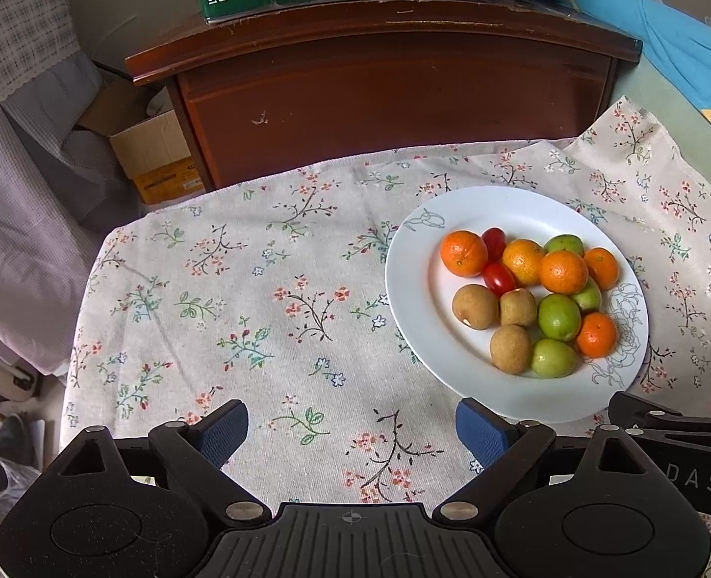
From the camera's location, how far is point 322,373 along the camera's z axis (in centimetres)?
22.0

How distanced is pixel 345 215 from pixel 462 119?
157 mm

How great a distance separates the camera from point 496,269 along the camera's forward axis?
0.23 metres

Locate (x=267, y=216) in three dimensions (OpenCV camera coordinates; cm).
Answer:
(-7.7, -6.4, 31.1)

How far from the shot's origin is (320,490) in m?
0.18

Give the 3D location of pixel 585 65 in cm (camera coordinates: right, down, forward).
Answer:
(23.7, -23.8, 27.2)

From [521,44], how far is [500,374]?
290 millimetres

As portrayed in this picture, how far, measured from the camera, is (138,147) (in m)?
0.39

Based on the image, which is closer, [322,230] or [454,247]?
[454,247]

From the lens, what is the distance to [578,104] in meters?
0.31

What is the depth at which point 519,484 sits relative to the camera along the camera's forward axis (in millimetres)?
67

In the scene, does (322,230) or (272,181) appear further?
(272,181)

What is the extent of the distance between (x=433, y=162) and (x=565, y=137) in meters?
0.18

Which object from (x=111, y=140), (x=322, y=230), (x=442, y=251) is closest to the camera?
(x=442, y=251)

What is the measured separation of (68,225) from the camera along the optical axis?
355mm

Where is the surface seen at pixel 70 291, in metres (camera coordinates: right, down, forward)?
(-0.411, -0.005, 0.411)

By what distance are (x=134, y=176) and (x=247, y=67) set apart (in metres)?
0.27

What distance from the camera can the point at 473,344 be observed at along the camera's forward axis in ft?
0.71

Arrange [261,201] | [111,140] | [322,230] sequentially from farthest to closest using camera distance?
[111,140] > [261,201] > [322,230]

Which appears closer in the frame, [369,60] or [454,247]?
[454,247]

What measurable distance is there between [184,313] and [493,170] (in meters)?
0.31

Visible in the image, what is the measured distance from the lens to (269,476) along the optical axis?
182 mm

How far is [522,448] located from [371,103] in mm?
301
